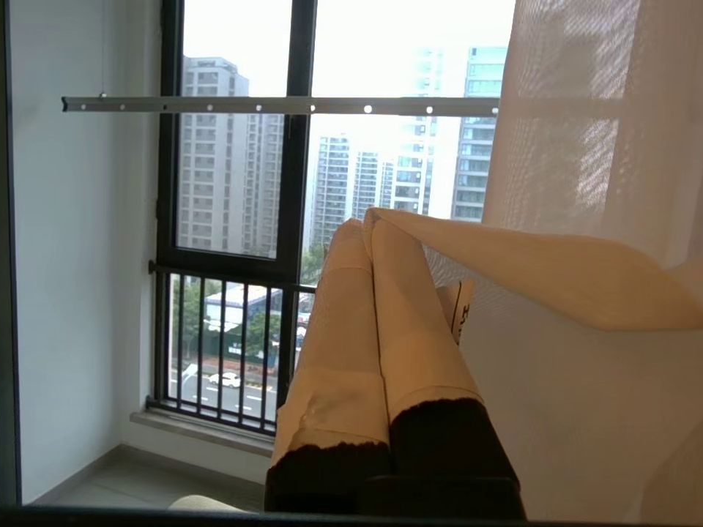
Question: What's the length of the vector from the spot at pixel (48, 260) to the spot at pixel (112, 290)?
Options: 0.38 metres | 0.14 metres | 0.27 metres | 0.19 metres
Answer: 0.38 metres

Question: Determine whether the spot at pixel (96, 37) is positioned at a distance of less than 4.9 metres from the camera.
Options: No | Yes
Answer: Yes

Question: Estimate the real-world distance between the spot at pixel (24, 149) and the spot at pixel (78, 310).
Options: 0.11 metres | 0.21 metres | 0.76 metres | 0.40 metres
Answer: 0.76 metres

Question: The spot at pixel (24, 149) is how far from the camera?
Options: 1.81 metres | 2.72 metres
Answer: 1.81 metres

